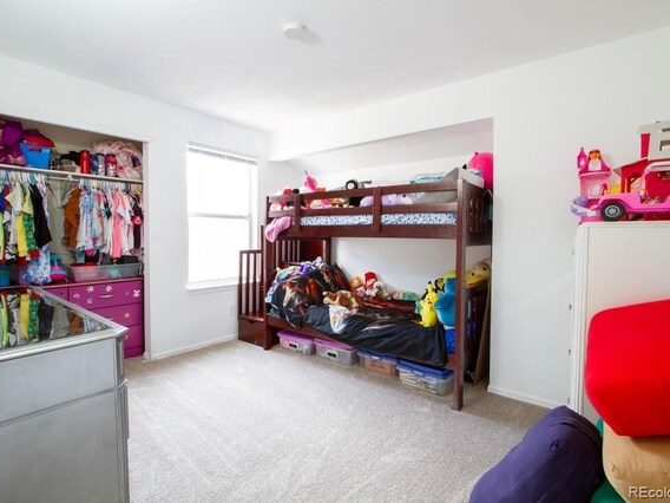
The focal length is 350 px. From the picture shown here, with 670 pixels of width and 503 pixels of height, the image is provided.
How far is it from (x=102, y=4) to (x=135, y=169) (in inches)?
69.4

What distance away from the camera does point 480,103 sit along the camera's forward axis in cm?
264

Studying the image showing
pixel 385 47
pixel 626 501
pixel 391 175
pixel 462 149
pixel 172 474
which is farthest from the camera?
pixel 391 175

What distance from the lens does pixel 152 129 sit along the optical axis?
10.4ft

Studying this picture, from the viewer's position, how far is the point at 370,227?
9.02 ft

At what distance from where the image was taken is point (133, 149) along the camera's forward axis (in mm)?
3349

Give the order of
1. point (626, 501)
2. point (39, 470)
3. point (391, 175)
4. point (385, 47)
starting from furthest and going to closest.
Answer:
1. point (391, 175)
2. point (385, 47)
3. point (39, 470)
4. point (626, 501)

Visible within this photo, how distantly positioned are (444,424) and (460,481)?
52 centimetres

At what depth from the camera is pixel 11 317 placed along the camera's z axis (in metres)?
1.35

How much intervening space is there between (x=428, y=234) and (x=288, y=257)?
2.10m

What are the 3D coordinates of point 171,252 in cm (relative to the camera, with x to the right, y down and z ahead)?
(-160, 0, 337)

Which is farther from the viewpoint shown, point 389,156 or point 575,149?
point 389,156

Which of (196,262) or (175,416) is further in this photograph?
(196,262)

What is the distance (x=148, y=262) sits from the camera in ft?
10.6

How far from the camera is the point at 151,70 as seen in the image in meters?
2.58

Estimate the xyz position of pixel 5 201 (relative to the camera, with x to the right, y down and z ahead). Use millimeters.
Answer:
(-2479, -379, 2575)

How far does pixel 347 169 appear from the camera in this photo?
13.1 feet

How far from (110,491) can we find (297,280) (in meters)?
2.38

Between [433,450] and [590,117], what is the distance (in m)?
2.26

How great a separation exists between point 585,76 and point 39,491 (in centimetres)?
332

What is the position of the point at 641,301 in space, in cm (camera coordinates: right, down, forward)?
(102, 17, 117)

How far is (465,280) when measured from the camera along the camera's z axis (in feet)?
8.29
